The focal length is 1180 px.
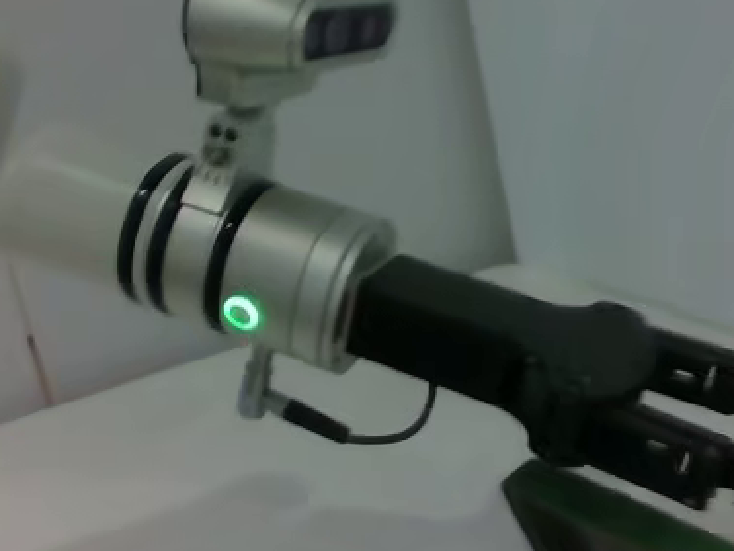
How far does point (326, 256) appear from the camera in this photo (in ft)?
1.292

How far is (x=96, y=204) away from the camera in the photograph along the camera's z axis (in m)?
0.407

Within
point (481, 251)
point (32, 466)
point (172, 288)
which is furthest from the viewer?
point (481, 251)

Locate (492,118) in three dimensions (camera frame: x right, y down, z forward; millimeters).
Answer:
(92, -115, 860)

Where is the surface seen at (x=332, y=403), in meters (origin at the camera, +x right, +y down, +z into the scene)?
(-0.021, 0.077, 0.715)

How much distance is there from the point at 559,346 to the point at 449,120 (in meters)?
0.524

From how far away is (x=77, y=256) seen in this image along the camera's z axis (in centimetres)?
41.5

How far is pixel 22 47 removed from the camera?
2.472 ft

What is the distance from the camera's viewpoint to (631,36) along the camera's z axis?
2.257 feet

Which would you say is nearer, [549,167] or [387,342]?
[387,342]

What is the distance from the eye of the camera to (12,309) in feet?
2.598

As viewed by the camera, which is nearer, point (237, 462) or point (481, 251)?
point (237, 462)

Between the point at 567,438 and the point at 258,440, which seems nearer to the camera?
the point at 567,438

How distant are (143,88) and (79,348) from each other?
0.183 meters

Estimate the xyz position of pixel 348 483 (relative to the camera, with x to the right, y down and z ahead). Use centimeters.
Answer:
(-1.0, 10.7, 61.0)

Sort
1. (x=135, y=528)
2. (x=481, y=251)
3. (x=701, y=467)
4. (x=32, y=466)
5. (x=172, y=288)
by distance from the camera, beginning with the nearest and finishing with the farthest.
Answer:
(x=701, y=467) < (x=172, y=288) < (x=135, y=528) < (x=32, y=466) < (x=481, y=251)

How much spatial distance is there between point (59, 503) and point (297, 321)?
1.037ft

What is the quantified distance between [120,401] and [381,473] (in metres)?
0.246

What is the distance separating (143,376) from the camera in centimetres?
83.8

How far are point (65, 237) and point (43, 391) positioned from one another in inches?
16.86

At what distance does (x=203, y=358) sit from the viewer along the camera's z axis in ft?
2.769

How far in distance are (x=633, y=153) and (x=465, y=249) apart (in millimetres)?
214

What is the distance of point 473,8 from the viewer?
2.735 ft
